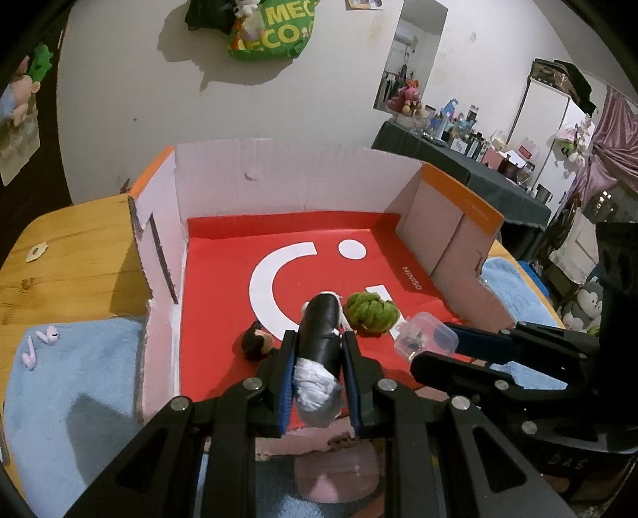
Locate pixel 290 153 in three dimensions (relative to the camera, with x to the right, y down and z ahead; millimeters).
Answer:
(-28, -119, 215)

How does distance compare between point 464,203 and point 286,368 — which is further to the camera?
point 464,203

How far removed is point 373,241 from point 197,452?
0.903ft

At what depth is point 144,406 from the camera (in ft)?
0.273

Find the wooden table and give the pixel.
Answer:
(71, 255)

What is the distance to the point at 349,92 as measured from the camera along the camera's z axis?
985 millimetres

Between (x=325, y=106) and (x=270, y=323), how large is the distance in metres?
1.224

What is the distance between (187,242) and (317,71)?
1142mm

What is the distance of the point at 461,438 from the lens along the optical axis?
1.94 inches

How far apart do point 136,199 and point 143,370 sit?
88 mm

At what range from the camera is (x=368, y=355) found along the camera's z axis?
0.590 ft

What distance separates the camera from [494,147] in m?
1.246

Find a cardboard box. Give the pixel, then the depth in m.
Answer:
(302, 175), 0.235 m

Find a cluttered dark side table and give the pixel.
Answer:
(458, 159)

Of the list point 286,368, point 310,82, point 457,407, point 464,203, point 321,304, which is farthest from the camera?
point 310,82

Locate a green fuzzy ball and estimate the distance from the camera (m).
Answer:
(370, 313), 0.186 m

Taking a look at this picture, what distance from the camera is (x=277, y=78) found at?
0.848 metres

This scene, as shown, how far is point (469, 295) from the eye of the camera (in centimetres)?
21.7

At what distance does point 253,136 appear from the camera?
3.406 feet

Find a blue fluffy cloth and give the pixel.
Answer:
[71,382]

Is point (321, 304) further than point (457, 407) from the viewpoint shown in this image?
Yes

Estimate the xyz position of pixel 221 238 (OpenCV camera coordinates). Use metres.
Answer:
(-0.105, -0.041, 0.247)
